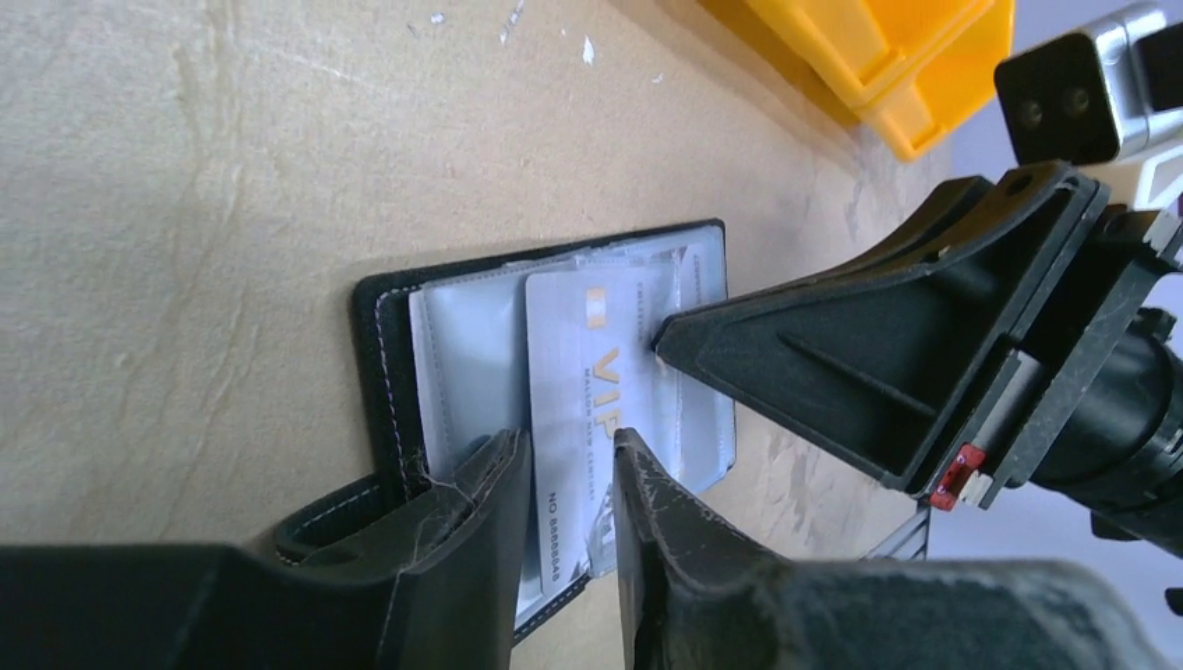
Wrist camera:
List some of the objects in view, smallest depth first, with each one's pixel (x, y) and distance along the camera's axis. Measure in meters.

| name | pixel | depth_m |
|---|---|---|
| black card holder | [378, 307] | 0.122 |
| yellow plastic bin | [914, 71] | 0.267 |

